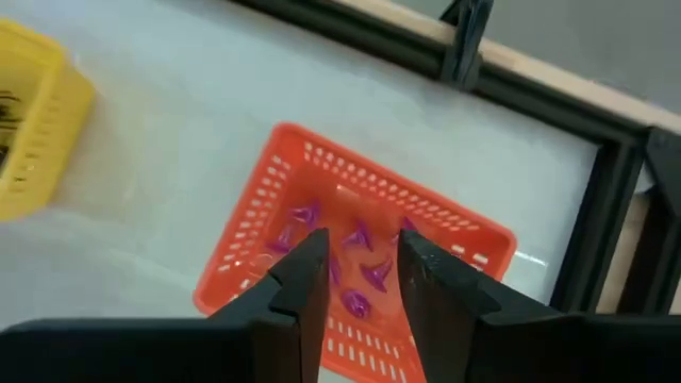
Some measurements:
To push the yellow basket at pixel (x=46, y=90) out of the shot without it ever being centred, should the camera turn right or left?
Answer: right
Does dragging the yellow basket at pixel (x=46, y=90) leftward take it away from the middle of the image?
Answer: yes
